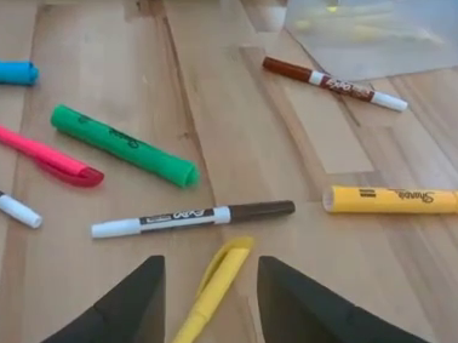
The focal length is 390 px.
Q: At what distance from the camera does the yellow marker at pixel <202, 303> appear? Use a full sentence.
A: The yellow marker at pixel <202, 303> sits 0.219 metres from the camera.
Q: In the wrist cam view, is the yellow marker at pixel <202, 303> up or down from where the gripper points, and by how much? Use a full sentence.
A: Aligning the fingers with the yellow marker at pixel <202, 303>, as seen in the wrist camera, takes a vertical move of 0.072 metres down.
